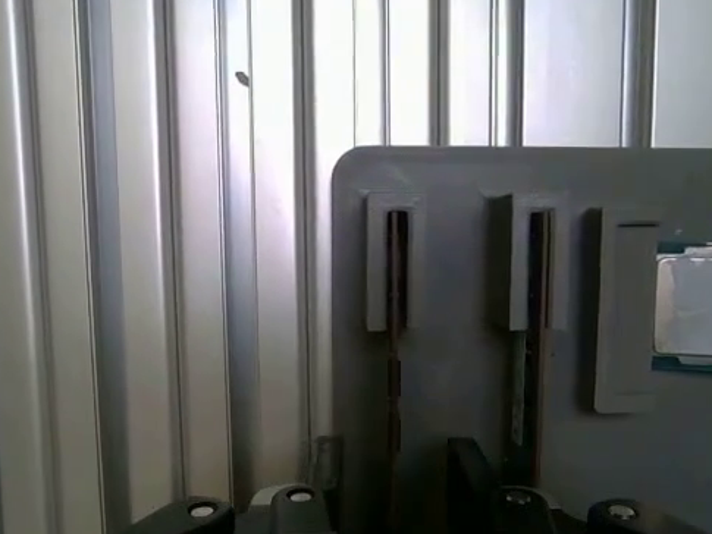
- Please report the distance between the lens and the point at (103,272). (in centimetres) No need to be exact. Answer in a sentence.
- The camera sees the point at (103,272) at a depth of 17 centimetres.
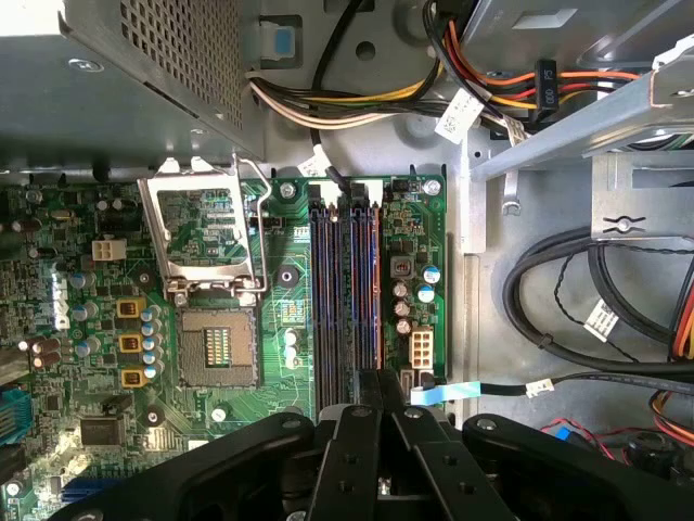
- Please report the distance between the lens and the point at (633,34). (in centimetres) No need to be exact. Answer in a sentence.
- The camera sees the point at (633,34) at a depth of 17 centimetres.
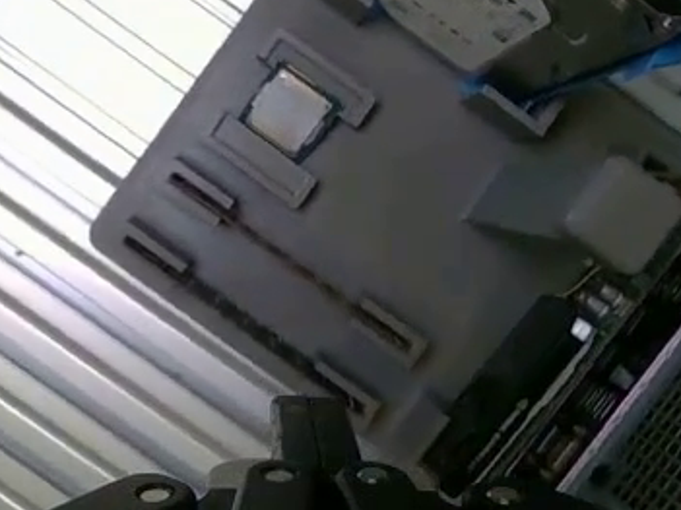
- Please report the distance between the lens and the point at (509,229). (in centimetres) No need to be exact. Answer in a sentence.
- The camera sees the point at (509,229) at a depth of 32 centimetres.
